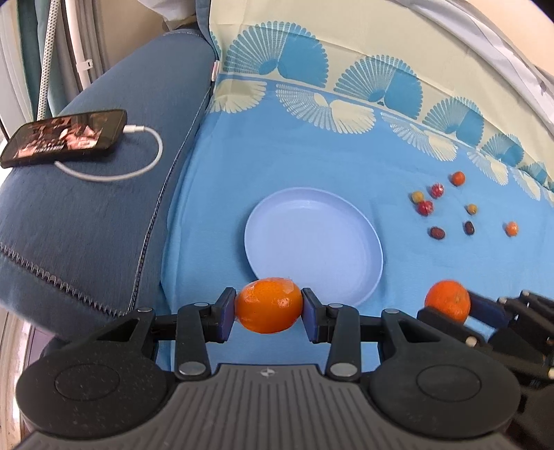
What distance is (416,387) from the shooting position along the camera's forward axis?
0.047 m

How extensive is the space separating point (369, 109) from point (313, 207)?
0.417 m

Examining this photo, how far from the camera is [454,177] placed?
0.501 m

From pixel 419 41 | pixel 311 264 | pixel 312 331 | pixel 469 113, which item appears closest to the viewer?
pixel 312 331

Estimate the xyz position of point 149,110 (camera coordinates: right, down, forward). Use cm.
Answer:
(-16.1, -16.2, 29.0)

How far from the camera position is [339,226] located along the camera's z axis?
380mm

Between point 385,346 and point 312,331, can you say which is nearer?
point 385,346

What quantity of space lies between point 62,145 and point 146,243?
0.150 m

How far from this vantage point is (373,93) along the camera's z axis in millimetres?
582

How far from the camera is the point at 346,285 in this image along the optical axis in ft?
1.069

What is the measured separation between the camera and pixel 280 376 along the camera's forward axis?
0.058 meters

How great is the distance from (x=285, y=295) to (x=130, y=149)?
0.228 meters

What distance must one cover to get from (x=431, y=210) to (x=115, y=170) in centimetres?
50.4

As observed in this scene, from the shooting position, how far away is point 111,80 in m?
0.284

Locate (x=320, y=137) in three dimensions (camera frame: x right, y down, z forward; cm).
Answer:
(10.9, -20.2, 52.0)

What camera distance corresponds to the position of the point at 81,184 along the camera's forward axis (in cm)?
19.0

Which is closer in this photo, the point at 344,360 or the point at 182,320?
the point at 344,360

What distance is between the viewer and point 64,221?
17.0 centimetres

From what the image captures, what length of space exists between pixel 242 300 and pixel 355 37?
0.657 m

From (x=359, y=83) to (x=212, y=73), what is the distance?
37.4 cm

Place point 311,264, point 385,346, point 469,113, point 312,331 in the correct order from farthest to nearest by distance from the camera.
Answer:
point 469,113, point 311,264, point 312,331, point 385,346

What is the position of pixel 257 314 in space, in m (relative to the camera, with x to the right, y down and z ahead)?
(-0.006, 0.042, 0.126)

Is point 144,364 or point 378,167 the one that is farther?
point 378,167
